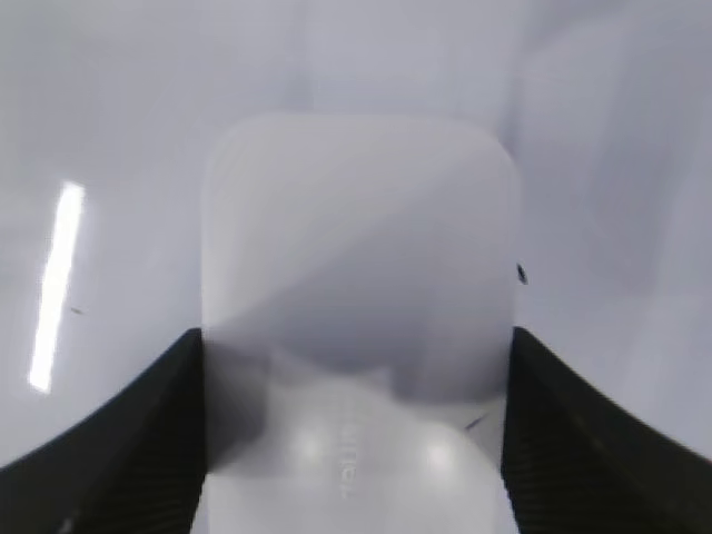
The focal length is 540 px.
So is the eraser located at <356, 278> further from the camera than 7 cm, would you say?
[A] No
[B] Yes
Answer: B
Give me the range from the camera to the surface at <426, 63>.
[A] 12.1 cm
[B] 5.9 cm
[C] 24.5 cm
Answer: C
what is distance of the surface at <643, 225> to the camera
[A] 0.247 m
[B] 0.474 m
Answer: A
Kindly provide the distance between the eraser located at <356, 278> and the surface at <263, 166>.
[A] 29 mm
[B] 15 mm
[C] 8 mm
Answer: A
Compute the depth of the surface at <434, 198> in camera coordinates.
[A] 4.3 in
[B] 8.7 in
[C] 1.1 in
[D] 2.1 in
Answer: A
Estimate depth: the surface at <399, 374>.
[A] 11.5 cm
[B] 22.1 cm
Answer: A
